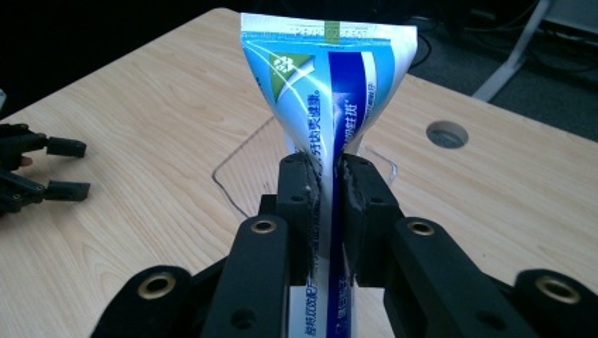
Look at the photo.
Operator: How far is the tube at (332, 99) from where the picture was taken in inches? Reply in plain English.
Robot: The tube at (332, 99) sits 3.8 inches from the camera.
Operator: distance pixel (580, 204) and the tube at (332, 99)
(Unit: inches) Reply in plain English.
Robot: The tube at (332, 99) lies at a distance from pixel (580, 204) of about 13.8 inches.
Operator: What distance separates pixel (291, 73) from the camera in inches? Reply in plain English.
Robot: In camera coordinates, pixel (291, 73) has a depth of 3.8 inches.
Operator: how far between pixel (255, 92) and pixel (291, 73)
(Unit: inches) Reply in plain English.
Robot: From pixel (255, 92) to pixel (291, 73) it is 15.1 inches.
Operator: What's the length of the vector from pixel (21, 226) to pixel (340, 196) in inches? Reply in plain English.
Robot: In the real scene, pixel (21, 226) and pixel (340, 196) are separated by 16.6 inches, point to point.
